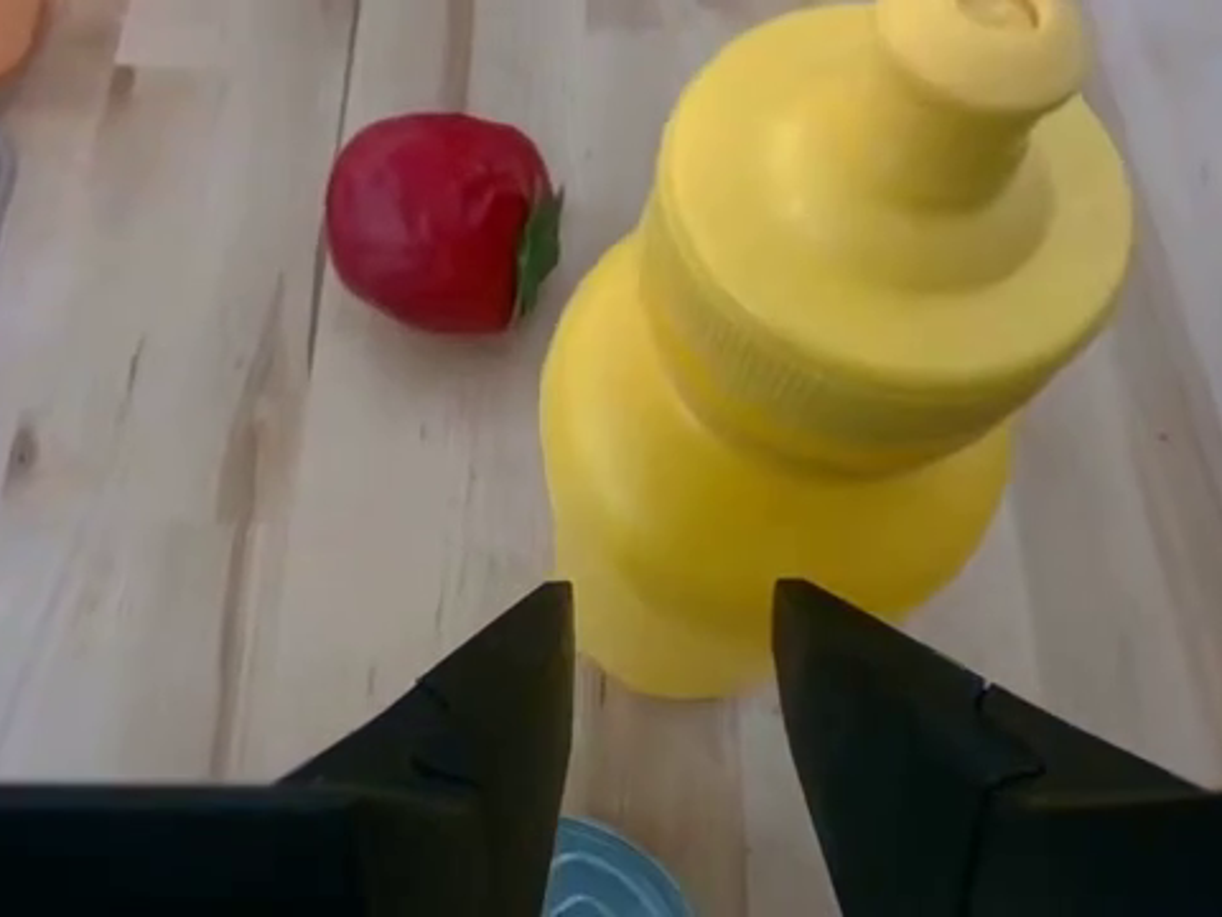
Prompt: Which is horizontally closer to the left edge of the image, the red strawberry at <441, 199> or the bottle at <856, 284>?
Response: the red strawberry

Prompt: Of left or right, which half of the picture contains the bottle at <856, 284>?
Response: right

